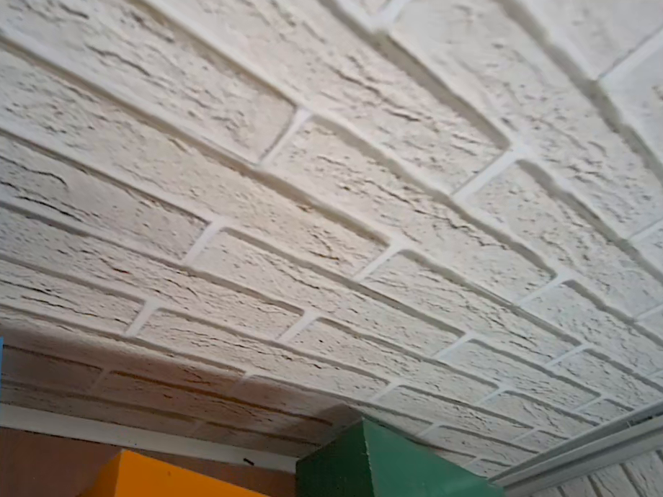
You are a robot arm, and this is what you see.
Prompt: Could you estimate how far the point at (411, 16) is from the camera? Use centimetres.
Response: approx. 26.6 centimetres

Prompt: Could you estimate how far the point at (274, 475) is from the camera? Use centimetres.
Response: approx. 55.4 centimetres

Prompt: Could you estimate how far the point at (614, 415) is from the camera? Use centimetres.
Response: approx. 76.5 centimetres

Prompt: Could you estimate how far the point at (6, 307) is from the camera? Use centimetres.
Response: approx. 31.6 centimetres

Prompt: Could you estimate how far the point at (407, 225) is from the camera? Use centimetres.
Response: approx. 37.8 centimetres

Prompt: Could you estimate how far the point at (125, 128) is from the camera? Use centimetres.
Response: approx. 25.8 centimetres

